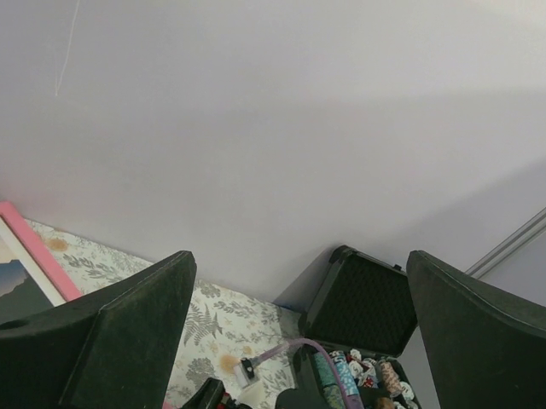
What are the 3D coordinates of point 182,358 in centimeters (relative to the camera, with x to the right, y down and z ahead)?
(-14.6, 25.3, 61.4)

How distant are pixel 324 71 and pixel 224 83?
149 mm

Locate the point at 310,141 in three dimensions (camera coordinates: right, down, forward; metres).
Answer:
(0.066, -0.108, 0.620)

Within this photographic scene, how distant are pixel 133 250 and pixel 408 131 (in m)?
0.550

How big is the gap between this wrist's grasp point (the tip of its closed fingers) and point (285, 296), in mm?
735

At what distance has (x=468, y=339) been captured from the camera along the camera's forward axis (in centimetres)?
8.9

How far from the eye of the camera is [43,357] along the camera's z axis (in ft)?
0.216

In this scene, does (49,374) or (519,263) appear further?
(519,263)

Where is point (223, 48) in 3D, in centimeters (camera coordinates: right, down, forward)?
(-6.6, -21.4, 51.1)

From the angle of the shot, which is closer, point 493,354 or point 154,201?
point 493,354

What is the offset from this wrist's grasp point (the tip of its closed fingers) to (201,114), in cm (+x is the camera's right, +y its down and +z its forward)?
(-11.8, -15.6, 41.8)

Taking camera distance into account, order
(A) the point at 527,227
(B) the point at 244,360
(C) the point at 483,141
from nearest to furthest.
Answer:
(B) the point at 244,360 < (C) the point at 483,141 < (A) the point at 527,227

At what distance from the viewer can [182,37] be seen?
0.497 metres

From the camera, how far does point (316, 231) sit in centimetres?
75.0

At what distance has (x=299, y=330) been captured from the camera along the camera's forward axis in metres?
0.768

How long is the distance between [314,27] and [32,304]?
550 mm

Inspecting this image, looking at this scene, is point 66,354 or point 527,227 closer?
point 66,354

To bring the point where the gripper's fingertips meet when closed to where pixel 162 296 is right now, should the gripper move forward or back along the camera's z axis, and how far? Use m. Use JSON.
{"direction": "back", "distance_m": 0.032}

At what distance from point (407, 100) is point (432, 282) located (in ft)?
1.804

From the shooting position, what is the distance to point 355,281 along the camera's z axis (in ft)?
2.492

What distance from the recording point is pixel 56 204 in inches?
24.69

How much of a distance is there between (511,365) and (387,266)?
0.756 m

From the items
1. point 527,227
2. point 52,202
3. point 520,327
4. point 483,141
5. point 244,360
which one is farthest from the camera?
point 527,227

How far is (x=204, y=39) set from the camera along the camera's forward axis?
19.75 inches

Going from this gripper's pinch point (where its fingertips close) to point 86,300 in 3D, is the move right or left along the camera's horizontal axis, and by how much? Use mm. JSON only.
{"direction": "left", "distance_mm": 58}

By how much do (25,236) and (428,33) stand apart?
69.5 centimetres

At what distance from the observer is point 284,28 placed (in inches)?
19.85
